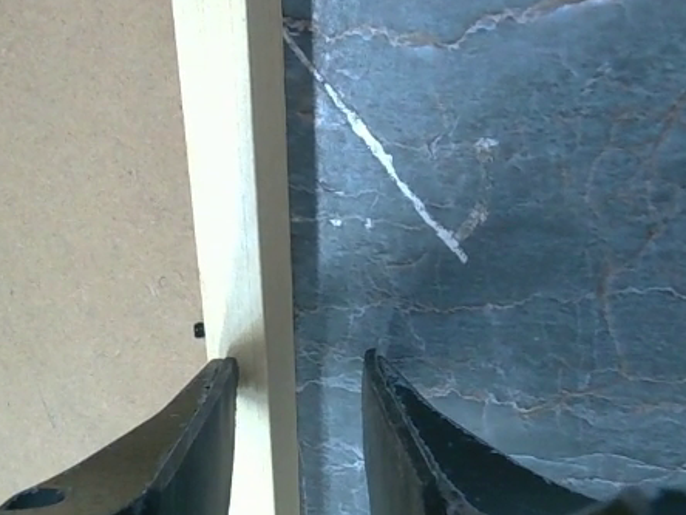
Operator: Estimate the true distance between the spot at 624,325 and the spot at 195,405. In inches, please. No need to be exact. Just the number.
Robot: 3
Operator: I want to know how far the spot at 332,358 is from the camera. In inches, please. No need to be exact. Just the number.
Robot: 6
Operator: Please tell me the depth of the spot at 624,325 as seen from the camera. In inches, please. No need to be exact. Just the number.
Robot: 5
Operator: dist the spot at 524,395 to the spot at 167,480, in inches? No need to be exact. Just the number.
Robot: 4
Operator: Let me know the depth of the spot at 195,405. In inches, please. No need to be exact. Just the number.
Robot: 4
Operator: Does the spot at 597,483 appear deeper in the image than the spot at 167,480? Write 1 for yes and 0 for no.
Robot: 1
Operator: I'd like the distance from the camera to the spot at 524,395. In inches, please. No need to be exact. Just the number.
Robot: 6
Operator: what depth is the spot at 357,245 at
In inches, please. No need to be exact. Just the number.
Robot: 6
